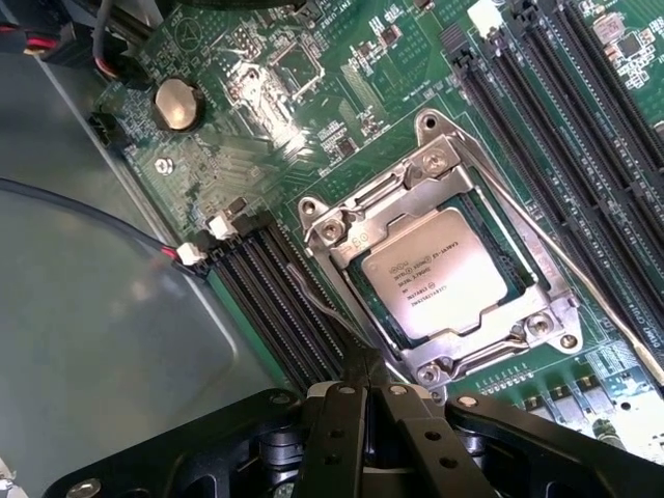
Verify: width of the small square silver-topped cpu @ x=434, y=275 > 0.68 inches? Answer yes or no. yes
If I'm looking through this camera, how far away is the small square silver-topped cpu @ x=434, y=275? about 15.1 centimeters
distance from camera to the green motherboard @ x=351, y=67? about 14.9 centimeters
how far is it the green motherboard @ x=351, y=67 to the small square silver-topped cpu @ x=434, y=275 about 8.2 centimeters
